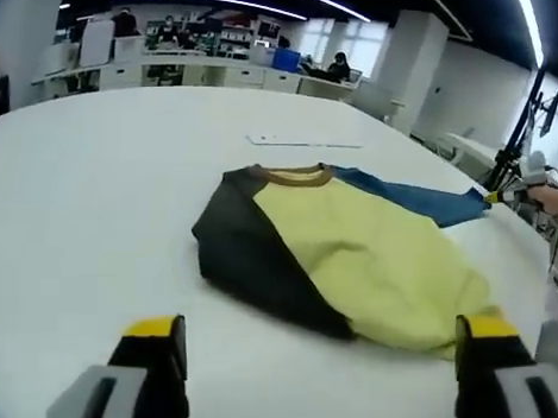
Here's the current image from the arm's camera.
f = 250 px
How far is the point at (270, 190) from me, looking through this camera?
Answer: Around 0.336 m.
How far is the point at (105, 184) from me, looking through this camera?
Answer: Around 0.294 m.
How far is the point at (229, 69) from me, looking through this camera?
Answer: Around 2.047 m.
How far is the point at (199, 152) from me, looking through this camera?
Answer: Around 0.409 m.
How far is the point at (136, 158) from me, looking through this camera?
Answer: Around 0.361 m.
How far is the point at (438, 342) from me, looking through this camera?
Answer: Around 0.157 m.
